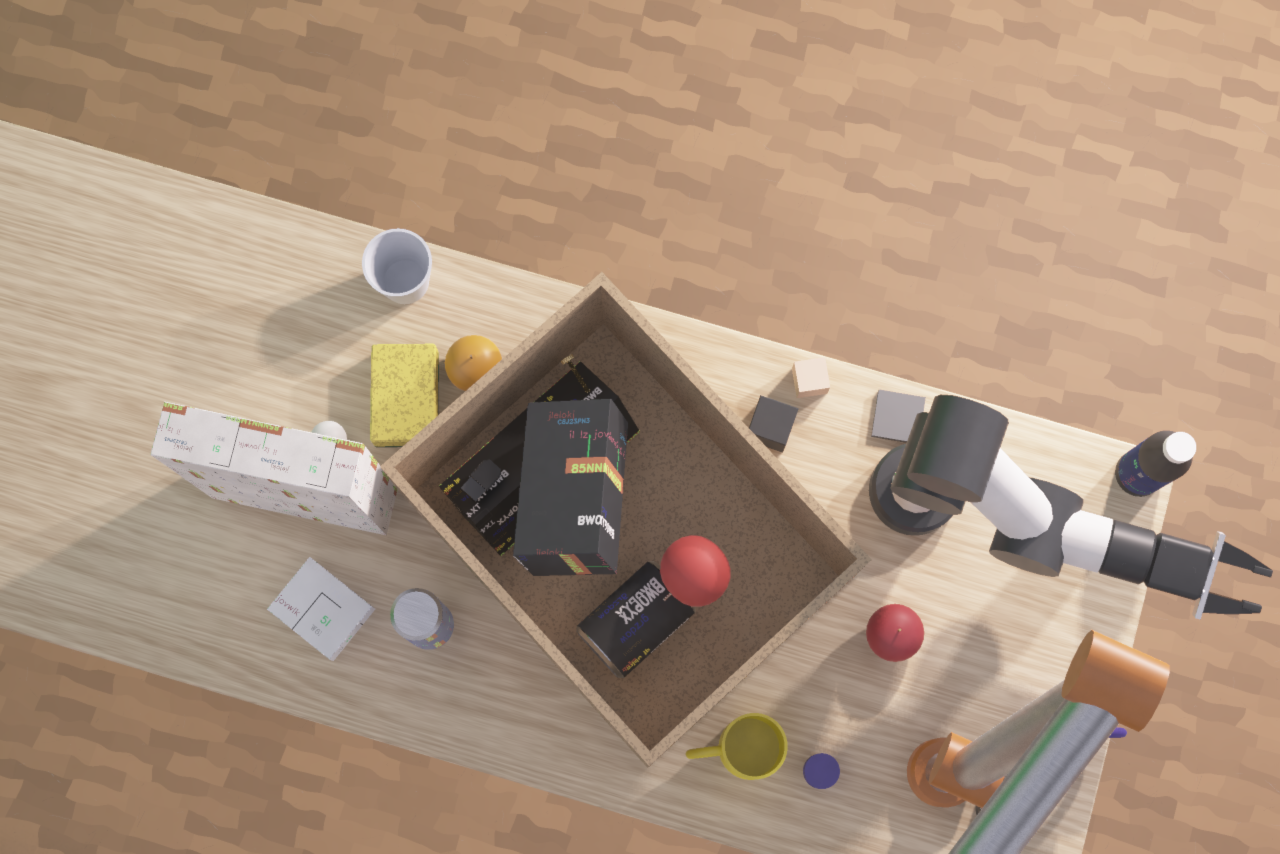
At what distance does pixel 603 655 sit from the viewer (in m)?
2.006

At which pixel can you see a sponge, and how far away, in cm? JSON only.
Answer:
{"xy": [402, 391], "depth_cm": 209.6}

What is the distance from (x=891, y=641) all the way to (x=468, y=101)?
1.428m

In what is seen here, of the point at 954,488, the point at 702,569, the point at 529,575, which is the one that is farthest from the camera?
the point at 529,575

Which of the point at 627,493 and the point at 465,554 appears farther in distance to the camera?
the point at 627,493

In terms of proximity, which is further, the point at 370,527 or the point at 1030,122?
the point at 1030,122

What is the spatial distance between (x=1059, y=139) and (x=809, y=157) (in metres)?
0.403

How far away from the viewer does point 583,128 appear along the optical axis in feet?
10.214

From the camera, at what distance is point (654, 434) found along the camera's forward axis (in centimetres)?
212.2

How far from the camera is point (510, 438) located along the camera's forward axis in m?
2.047

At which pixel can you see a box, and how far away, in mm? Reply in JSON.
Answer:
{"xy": [571, 488], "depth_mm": 1931}

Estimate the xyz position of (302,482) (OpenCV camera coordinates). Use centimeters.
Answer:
(-31.9, 5.2, 183.2)

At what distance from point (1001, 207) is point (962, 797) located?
143.2cm

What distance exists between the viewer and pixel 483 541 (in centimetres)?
210.0

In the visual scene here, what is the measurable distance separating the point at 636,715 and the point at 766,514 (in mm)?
258

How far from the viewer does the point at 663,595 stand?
2016 millimetres

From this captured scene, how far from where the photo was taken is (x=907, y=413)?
2.121 meters

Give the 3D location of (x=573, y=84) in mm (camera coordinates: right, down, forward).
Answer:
(-107, -552, 3127)

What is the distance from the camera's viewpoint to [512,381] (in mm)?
2034
